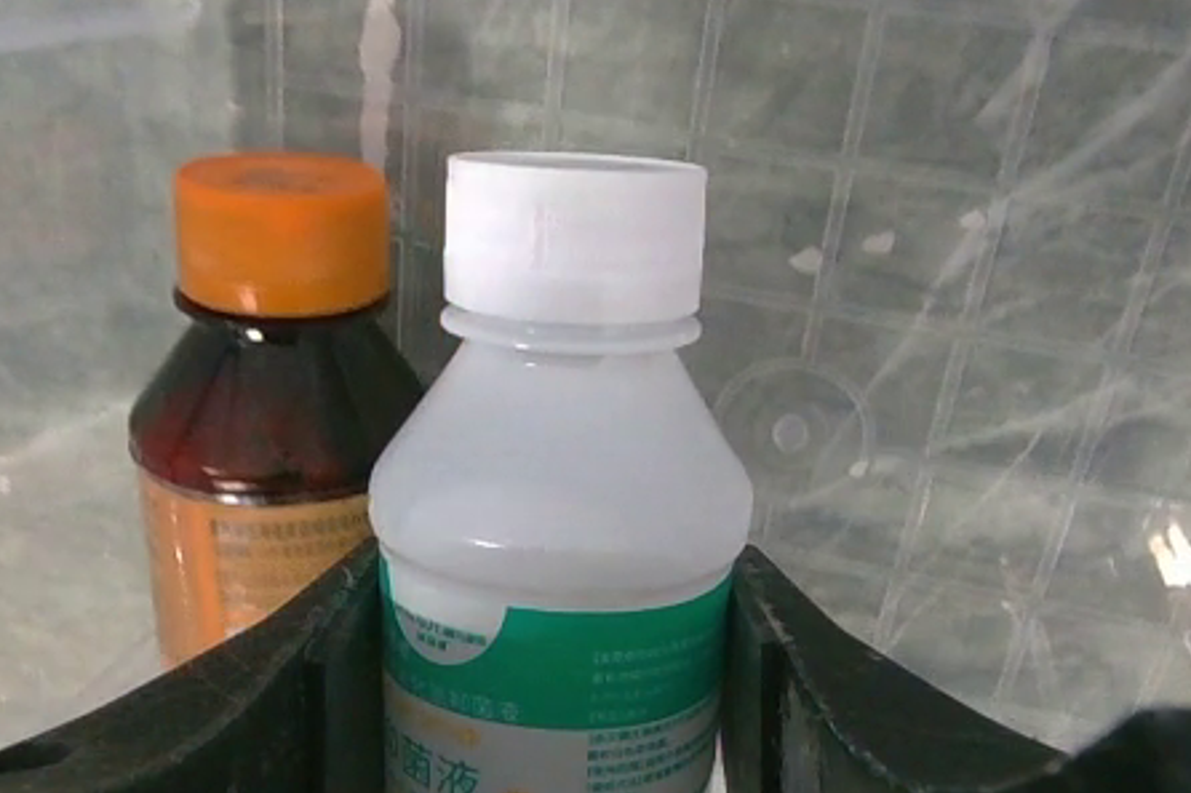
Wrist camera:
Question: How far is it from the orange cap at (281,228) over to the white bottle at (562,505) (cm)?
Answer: Approximately 5.9 cm

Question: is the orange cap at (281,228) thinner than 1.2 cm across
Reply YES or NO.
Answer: NO

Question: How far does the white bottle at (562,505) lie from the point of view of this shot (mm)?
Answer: Approximately 107 mm

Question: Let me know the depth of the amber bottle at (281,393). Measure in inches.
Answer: Approximately 5.7 in

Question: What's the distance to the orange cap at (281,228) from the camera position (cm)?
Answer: Approximately 13.7 cm

